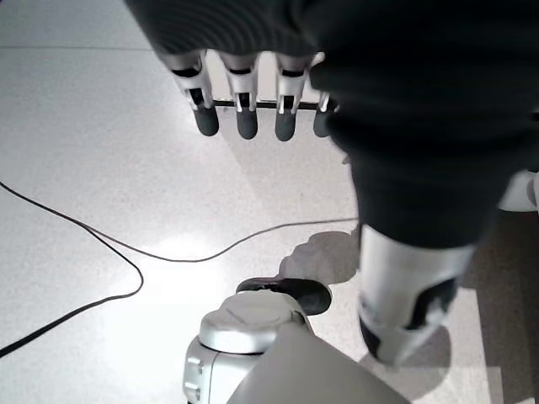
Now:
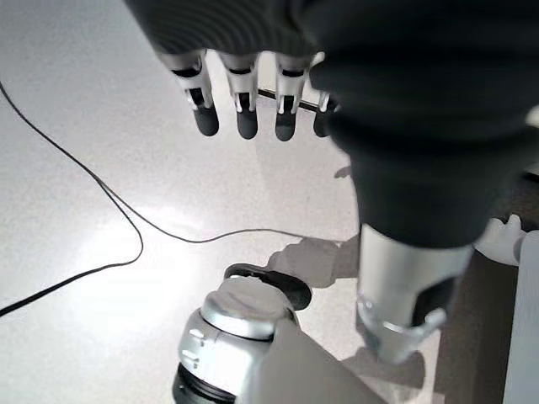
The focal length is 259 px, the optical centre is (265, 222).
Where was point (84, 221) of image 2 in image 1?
[85, 275]
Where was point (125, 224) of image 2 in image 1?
[125, 266]
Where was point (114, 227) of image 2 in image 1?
[116, 273]
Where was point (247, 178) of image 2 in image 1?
[235, 191]
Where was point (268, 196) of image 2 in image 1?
[261, 203]
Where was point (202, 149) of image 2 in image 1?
[185, 175]
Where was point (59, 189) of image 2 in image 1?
[54, 249]
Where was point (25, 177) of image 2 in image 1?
[20, 245]
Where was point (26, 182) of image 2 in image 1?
[22, 249]
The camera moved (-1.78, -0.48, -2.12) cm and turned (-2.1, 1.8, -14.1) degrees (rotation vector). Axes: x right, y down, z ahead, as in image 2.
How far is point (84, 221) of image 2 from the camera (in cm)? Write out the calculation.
Match in image 1: (85, 275)
Lens distortion: small
Corrected for the turn = (85, 275) rotated by (2.1, -1.8, 14.1) degrees = (67, 219)
Parallax in x = 67 - 84 = -17 px
Pixels from centre = 67 - 265 = -198 px
Depth = (focal length * move right - pixels from centre * move ahead) / parallax = (259 * (-1.78) - (-198) * (-2.12)) / (-17) = (-461.02 - 419.76) / (-17) = -880.78 / (-17) = 51.8 cm
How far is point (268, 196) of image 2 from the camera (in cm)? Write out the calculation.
Match in image 1: (261, 203)
Lens distortion: small
Corrected for the turn = (261, 203) rotated by (2.1, -1.8, 14.1) degrees = (259, 192)
Parallax in x = 259 - 268 = -9 px, too small to triangulate
Estimated depth: about 51.3 cm
